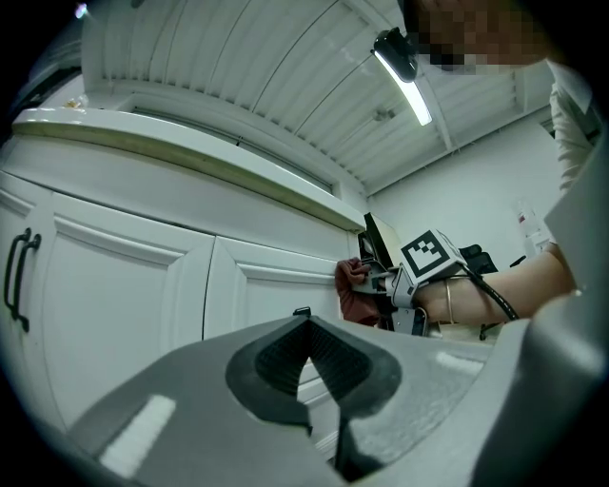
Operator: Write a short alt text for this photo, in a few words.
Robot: Wrist view of a gripper beside white cabinets
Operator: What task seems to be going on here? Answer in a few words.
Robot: Wiping the cabinets with a cloth
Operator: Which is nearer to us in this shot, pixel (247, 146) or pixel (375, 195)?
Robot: Pixel (247, 146)
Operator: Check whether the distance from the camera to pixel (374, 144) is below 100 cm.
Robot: Nope
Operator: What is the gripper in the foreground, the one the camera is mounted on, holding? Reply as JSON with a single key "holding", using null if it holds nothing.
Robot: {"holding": null}
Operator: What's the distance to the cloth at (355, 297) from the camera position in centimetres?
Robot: 27 cm
